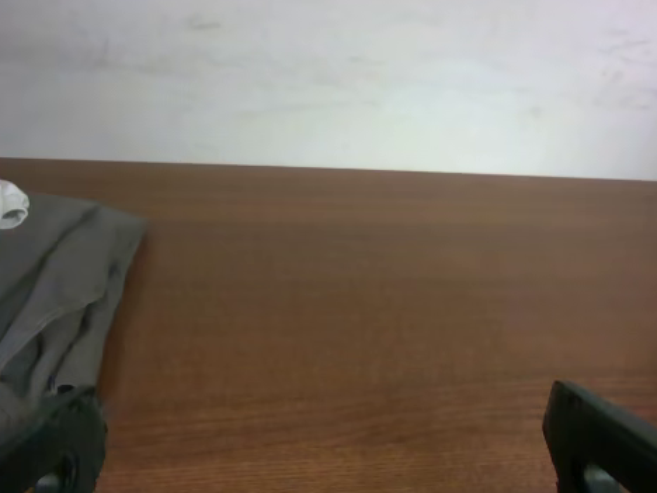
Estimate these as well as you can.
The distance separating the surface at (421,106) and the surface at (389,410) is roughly 435 millimeters.
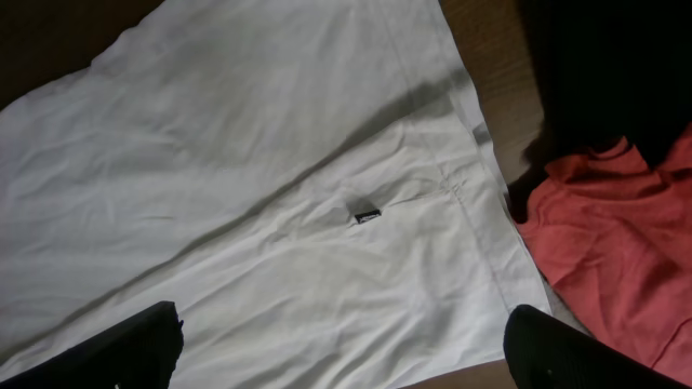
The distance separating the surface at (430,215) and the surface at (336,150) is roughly 77 millimeters.
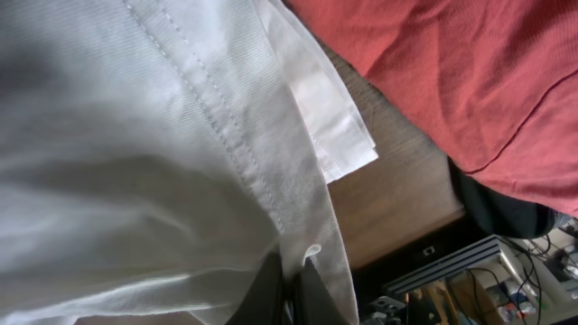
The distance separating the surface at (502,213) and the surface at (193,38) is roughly 214 millimeters.
